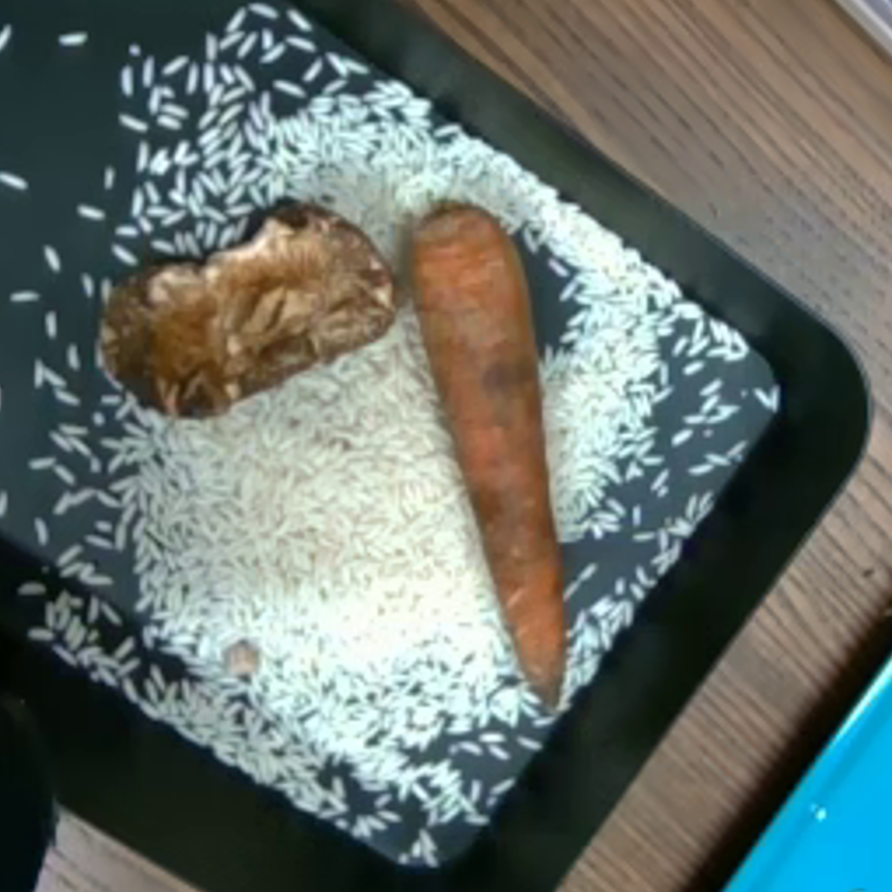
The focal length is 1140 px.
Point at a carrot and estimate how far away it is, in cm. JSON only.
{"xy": [487, 428], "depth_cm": 26.7}
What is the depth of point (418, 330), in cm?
28.0
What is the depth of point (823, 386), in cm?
28.2
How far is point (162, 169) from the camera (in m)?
0.28
